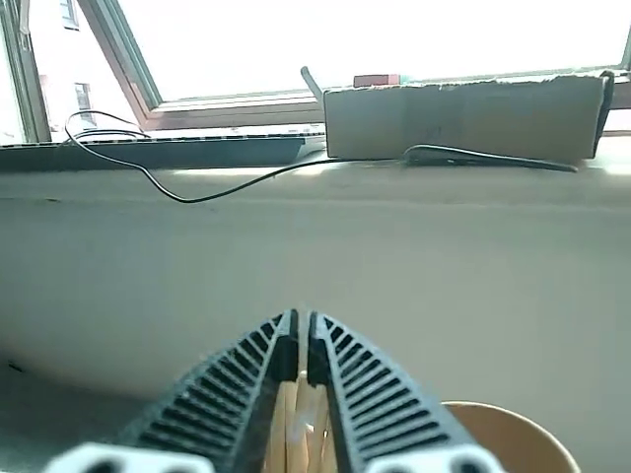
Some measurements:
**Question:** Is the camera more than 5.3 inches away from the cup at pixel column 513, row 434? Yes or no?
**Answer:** yes

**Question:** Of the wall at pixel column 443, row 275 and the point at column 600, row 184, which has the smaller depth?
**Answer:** the point at column 600, row 184

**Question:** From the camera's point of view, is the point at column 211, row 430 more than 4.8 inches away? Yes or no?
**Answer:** no

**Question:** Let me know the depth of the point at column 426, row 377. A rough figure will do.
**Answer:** 15 inches

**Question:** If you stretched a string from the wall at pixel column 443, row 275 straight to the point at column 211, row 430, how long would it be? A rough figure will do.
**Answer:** 12 inches

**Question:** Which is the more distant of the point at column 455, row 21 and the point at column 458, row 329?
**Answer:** the point at column 455, row 21

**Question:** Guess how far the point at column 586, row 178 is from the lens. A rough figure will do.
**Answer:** 11 inches

